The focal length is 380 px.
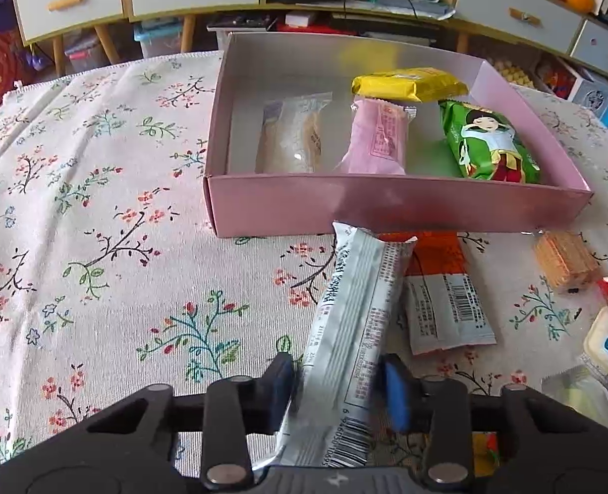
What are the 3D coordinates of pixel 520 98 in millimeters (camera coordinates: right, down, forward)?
(187, -136, 273)

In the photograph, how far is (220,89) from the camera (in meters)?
0.220

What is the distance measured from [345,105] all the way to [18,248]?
0.270 m

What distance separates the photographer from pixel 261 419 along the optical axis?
9.5cm

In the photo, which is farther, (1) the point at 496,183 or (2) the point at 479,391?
(1) the point at 496,183

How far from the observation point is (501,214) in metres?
0.212

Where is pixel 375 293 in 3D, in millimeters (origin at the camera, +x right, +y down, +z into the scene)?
(29, 19, 152)

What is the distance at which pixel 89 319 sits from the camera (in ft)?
0.554

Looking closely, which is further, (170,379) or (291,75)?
(291,75)

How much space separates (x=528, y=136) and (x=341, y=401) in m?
0.270

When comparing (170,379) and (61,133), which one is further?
(61,133)

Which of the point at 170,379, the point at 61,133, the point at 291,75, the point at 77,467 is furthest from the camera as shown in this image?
the point at 291,75

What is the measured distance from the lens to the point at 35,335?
16.1 centimetres

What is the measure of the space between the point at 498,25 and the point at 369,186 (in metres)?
1.115

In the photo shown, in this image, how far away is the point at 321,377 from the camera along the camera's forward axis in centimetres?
13.3

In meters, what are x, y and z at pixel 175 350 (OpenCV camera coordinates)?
(-0.061, 0.048, 0.165)

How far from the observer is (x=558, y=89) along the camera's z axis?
43.56 inches

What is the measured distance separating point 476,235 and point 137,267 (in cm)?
20.5

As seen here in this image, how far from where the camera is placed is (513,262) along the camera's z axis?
21.3 centimetres

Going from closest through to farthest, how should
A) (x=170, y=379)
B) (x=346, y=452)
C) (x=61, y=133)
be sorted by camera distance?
(x=346, y=452) → (x=170, y=379) → (x=61, y=133)

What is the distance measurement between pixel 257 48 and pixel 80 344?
0.881ft

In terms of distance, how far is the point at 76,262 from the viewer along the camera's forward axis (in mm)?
191

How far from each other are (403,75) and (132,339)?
260mm
